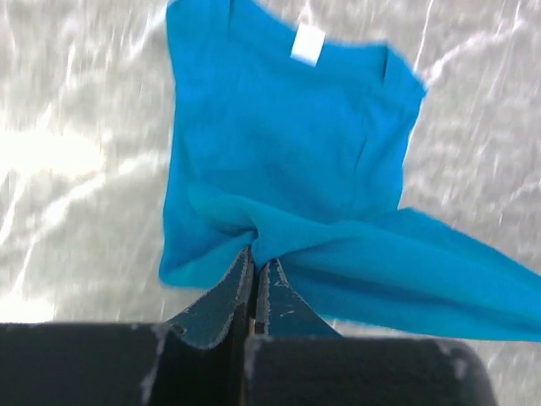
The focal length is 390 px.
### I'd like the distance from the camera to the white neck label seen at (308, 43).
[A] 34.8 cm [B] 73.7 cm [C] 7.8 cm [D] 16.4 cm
A

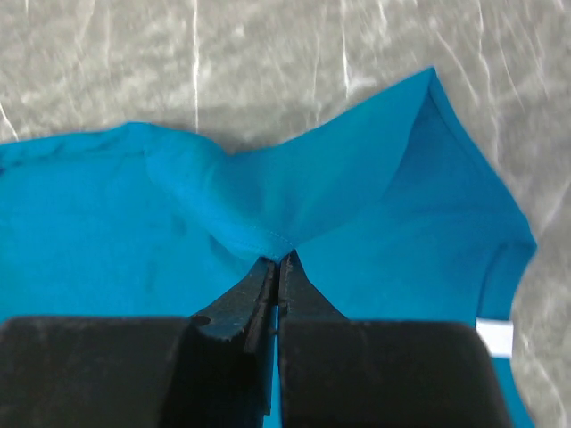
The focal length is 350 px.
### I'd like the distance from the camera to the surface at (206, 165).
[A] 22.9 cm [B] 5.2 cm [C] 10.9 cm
A

